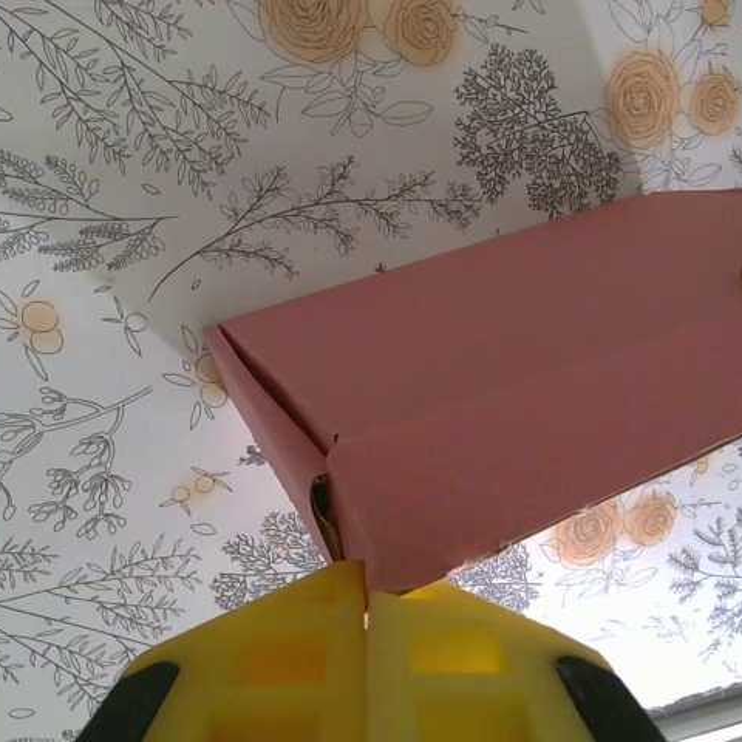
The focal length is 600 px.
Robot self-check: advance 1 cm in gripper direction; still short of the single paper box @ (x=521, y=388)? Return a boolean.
True
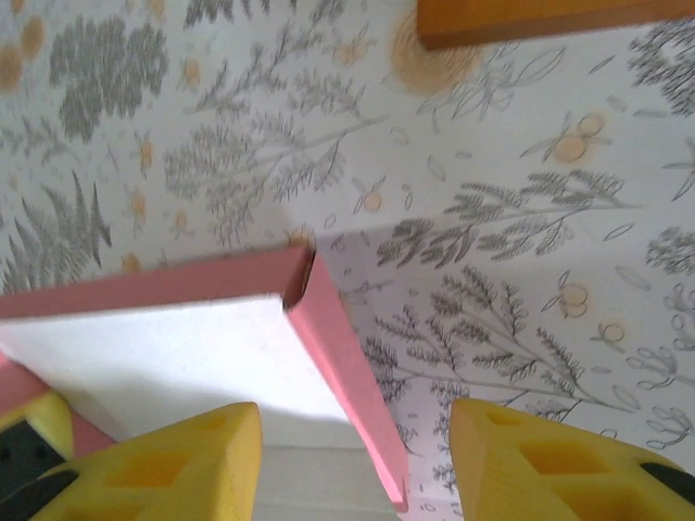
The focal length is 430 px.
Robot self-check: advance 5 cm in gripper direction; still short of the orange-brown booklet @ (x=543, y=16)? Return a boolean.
True
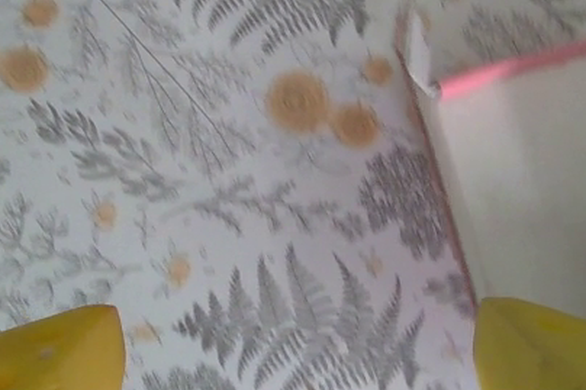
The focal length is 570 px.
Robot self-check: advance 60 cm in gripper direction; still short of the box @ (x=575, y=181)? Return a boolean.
False
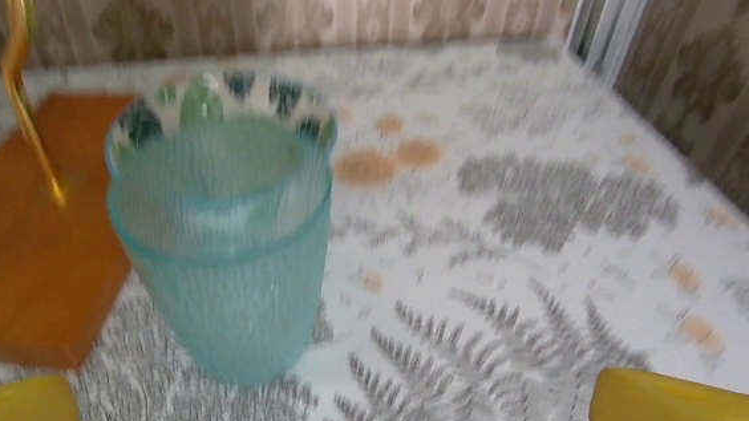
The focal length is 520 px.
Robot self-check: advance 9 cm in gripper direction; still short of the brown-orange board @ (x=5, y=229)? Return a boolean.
True
